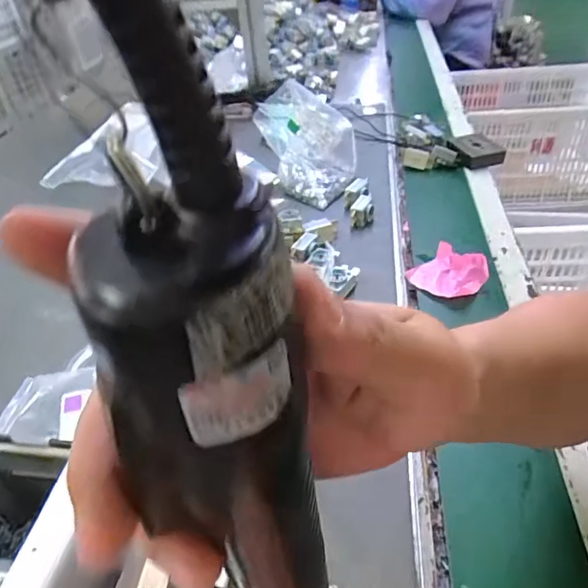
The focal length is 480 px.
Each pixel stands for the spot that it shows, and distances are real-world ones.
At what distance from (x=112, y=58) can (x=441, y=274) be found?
2.189 metres

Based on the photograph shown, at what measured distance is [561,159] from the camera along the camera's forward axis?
1.442 metres

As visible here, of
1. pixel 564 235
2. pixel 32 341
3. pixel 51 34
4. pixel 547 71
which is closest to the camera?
pixel 32 341

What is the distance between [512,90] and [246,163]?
1329 mm

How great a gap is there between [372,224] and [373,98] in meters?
0.774

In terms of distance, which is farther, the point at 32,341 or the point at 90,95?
the point at 90,95

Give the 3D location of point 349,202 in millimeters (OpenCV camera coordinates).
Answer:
(77, -126, 666)

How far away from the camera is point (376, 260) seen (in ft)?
1.941

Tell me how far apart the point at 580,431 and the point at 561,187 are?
1412mm

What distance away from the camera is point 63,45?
215.9cm

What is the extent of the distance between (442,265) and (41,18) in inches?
89.45

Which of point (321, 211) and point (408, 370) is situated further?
point (321, 211)

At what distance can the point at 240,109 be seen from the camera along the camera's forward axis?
2.785 feet

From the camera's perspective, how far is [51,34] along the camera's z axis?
212.5cm

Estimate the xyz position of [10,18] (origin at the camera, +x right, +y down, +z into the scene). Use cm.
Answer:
(-122.2, -118.8, 207.8)

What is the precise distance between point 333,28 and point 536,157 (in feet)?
2.317

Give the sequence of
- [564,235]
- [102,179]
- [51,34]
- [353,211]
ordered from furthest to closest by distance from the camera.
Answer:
[51,34], [564,235], [102,179], [353,211]

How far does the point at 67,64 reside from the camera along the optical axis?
2.218 meters

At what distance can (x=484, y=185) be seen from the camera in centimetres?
78.7

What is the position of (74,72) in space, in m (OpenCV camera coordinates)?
(-1.024, -1.036, 2.249)

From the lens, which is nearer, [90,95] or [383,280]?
[383,280]

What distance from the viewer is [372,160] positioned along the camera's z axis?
749mm

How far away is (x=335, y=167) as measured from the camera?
714 millimetres
